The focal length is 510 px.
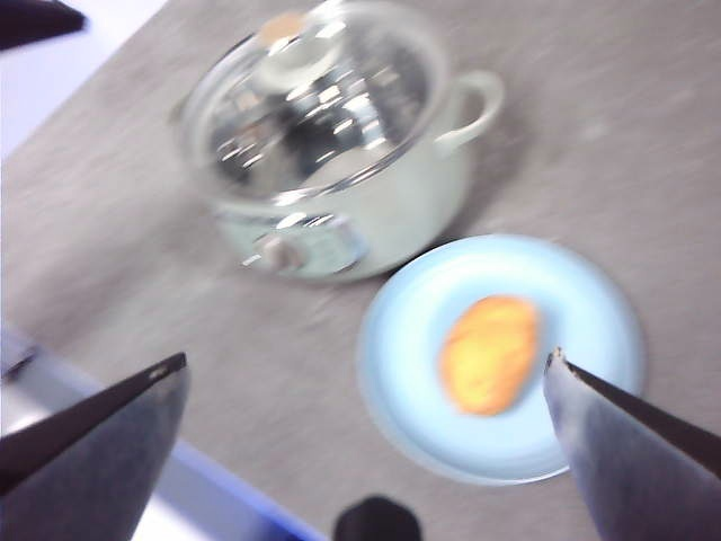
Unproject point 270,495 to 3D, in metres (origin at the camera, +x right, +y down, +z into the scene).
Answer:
(-0.076, 0.176, 0.395)

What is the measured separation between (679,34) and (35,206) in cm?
79.1

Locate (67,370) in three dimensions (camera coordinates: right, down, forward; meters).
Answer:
(-0.302, 0.101, 0.510)

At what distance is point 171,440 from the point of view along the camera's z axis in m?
0.119

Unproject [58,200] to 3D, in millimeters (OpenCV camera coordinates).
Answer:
(-403, -89, 661)

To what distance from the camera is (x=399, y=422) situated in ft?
1.264

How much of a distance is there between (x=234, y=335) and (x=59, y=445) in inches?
15.97

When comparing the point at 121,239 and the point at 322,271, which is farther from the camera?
the point at 121,239

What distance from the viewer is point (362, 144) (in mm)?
535

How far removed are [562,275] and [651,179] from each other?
0.130 m

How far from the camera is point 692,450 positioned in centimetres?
8.6

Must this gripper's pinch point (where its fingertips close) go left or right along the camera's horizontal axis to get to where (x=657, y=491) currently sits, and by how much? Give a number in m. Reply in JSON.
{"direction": "right", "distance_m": 0.051}

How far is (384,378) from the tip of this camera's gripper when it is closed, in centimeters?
28.3

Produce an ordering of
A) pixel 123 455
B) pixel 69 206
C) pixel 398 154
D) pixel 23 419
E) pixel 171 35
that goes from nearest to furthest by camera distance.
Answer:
pixel 123 455 → pixel 398 154 → pixel 23 419 → pixel 69 206 → pixel 171 35

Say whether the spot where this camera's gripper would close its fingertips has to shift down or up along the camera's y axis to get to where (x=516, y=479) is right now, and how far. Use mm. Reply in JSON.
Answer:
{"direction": "down", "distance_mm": 115}

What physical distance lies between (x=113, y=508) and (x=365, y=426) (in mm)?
319

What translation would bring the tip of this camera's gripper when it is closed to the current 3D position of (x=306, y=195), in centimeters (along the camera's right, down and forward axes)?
(-4.4, -7.8, 22.6)

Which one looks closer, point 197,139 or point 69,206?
point 197,139

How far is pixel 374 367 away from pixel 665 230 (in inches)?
10.49

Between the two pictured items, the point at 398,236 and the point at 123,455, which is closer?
the point at 123,455

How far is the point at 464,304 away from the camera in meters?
0.430

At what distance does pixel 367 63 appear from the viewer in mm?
469

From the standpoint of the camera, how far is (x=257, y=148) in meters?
0.489

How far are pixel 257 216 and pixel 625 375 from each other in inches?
11.41

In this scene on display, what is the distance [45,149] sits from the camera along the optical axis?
733 millimetres

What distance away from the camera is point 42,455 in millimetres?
80

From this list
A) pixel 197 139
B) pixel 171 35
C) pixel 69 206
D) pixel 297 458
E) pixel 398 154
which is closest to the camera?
pixel 398 154
